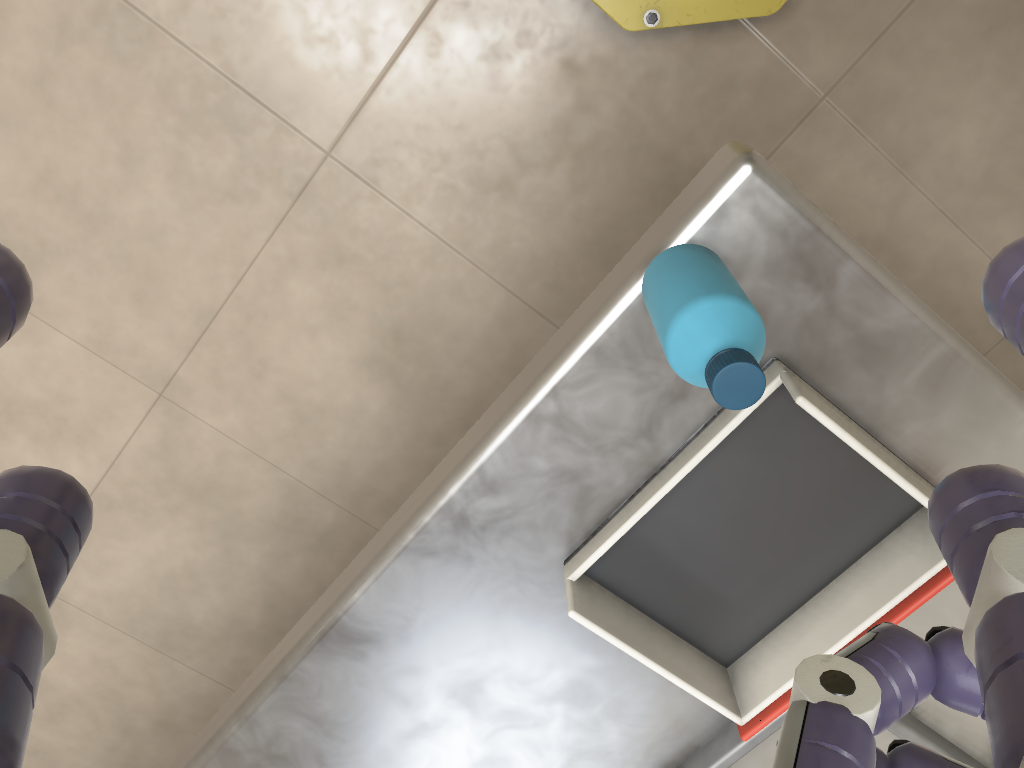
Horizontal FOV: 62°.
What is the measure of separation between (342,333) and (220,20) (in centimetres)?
57.2

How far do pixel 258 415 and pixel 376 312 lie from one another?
1.098ft

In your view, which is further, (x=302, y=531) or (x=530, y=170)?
(x=302, y=531)

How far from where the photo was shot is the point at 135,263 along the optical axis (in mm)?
1581

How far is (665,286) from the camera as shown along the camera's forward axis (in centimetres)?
63.2

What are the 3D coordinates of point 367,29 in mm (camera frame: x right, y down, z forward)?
(-236, -579, 1405)

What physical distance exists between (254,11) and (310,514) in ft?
3.221

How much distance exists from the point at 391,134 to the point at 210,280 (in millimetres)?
440

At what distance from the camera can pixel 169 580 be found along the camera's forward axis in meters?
1.904

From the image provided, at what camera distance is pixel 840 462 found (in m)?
0.769

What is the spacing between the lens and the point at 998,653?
161 mm

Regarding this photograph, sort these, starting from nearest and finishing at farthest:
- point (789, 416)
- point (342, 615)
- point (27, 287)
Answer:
point (27, 287) → point (789, 416) → point (342, 615)

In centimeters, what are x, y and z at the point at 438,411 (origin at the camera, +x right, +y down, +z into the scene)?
(-14.7, 5.5, 171.7)

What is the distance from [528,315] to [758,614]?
88.4 cm

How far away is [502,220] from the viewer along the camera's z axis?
1546 mm

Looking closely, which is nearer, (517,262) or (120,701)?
(517,262)

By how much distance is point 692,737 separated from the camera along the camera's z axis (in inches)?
36.68

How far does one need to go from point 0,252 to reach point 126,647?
2071mm

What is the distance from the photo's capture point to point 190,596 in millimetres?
1924

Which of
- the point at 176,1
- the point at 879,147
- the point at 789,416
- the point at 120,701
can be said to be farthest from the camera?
the point at 120,701

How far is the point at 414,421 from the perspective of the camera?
172.7 centimetres

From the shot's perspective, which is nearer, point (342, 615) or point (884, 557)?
point (884, 557)

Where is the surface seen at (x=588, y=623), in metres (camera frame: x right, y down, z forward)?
(0.068, 0.212, 0.761)
